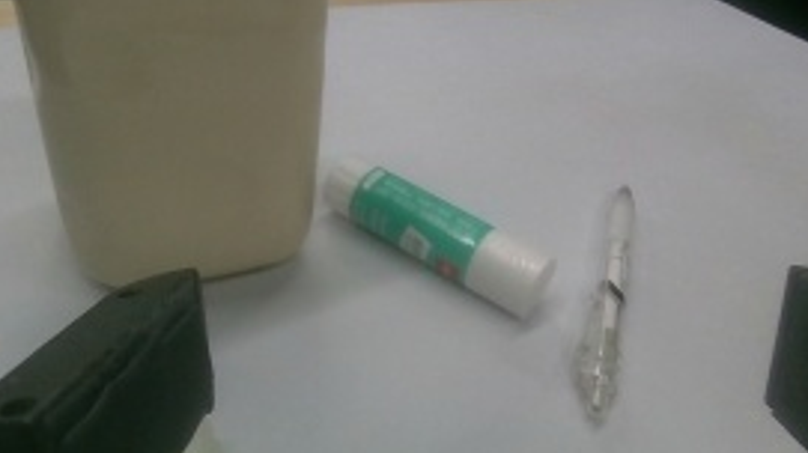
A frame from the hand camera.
true length of the glue stick at <442, 233>: 97mm.
the green label at <398, 210> grip opening: 24mm.
the pen at <600, 341> depth (from camera): 235mm.
gripper opening for the glue stick at <442, 233>: 25mm.
the glue stick at <442, 233> observed depth: 244mm.
